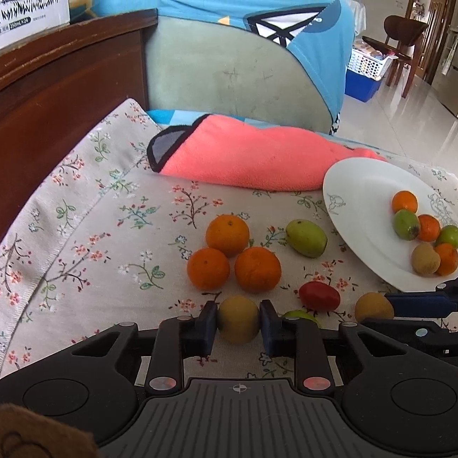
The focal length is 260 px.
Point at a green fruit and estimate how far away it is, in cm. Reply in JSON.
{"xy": [305, 237], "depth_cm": 20.5}
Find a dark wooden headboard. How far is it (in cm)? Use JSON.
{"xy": [33, 110], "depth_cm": 16.5}
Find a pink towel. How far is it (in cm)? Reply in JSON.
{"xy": [219, 150], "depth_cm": 25.8}
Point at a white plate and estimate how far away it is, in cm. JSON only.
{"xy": [360, 188], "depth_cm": 27.4}
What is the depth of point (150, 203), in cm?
24.4
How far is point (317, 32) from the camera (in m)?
0.262
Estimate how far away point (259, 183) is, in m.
0.261
